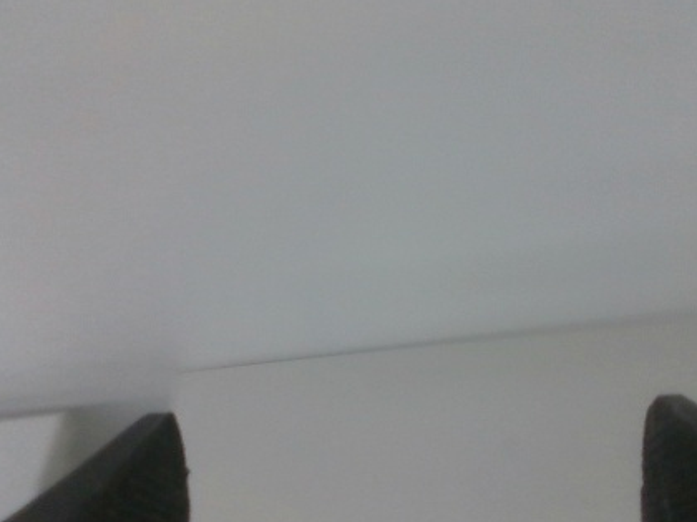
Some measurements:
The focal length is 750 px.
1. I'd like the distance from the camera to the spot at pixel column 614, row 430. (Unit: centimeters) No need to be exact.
59 cm
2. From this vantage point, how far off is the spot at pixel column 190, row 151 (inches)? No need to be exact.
23 in
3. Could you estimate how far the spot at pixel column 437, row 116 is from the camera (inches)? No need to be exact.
22 in
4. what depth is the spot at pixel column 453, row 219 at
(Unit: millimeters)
623 mm
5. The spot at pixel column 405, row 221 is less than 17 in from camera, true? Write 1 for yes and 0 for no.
0
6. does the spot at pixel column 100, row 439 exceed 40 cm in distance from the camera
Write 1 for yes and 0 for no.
1
